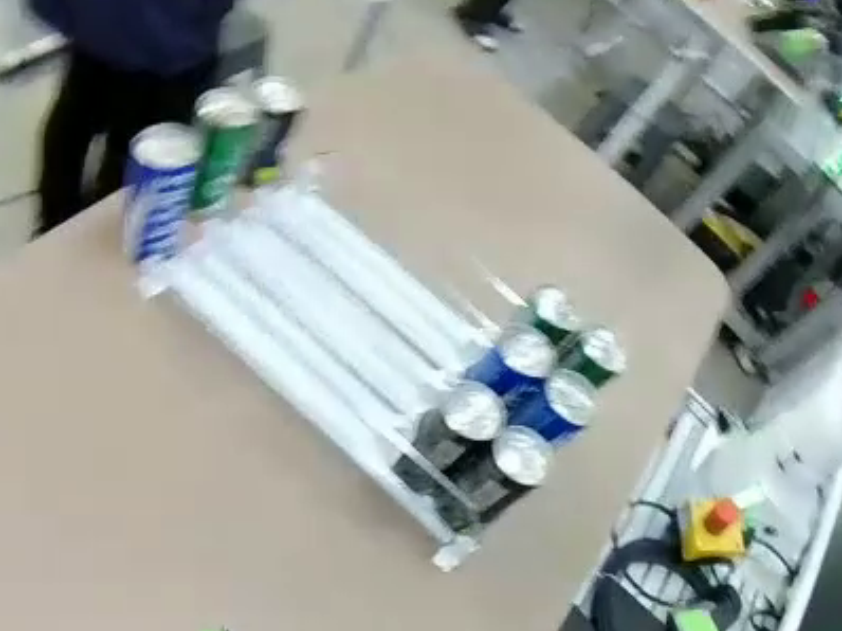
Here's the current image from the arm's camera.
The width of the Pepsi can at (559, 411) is 4.4 centimetres.
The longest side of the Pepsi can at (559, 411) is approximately 6.1 centimetres.
